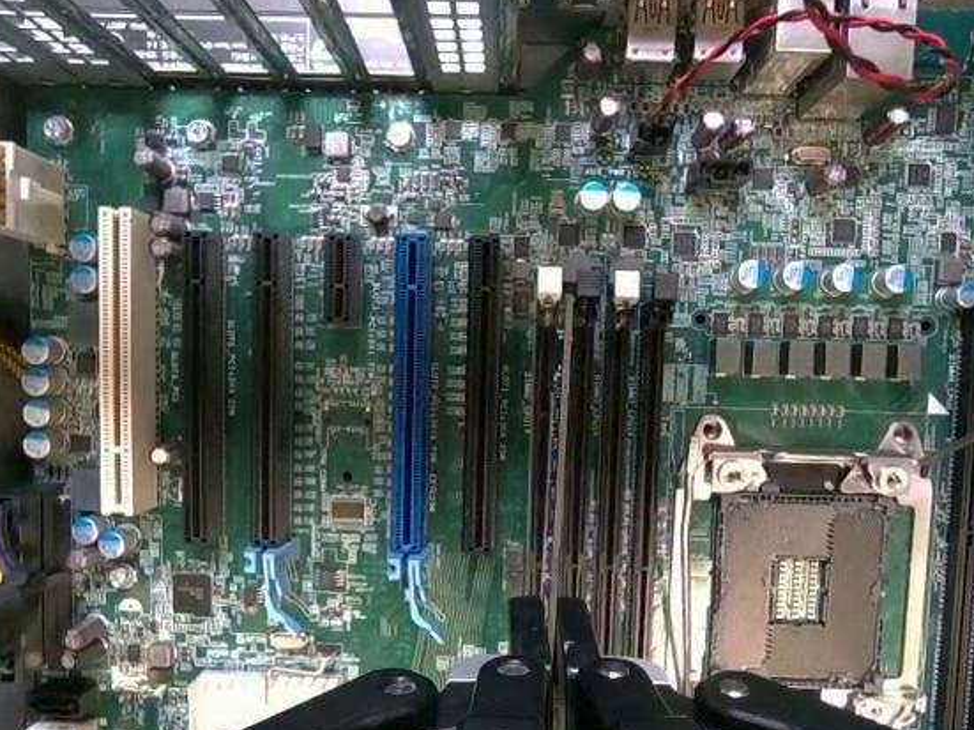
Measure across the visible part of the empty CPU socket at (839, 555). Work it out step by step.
Real span ≈ 6.5 cm
Opposite edges: (708, 551), (928, 558)
Span in pixels = √((928 - 708)² + (558 - 551)²) = 220 px
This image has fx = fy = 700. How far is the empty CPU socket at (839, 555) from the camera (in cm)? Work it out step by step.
Depth = focal length × real span / span in pixels = 700 × 6.5 / 220 = 20.7 cm
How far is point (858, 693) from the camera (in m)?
0.208
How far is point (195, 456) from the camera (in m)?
0.199
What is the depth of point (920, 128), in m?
0.198
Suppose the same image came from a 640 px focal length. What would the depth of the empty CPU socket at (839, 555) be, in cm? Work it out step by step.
Depth = focal length × real span / span in pixels = 640 × 6.5 / 220 = 18.9 cm
